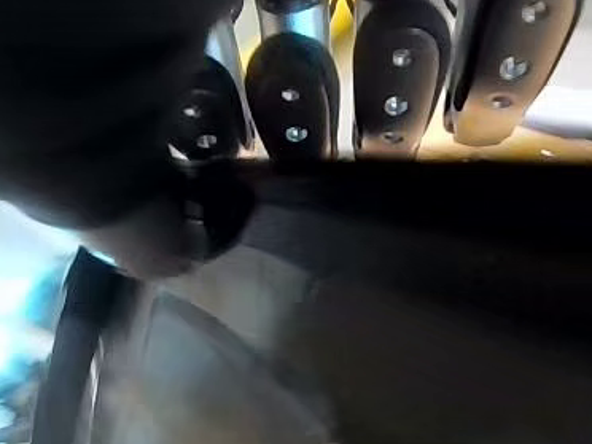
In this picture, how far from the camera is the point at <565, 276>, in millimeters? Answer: Its depth is about 111 mm.
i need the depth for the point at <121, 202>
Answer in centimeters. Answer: 7.8 cm, roughly.
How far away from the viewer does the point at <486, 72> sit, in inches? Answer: It's about 3.4 in away.
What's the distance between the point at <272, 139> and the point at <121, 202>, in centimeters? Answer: approx 3.6 cm
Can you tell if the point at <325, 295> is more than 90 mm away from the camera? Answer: Yes.
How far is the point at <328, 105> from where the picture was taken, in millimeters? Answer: Maybe 98 mm.
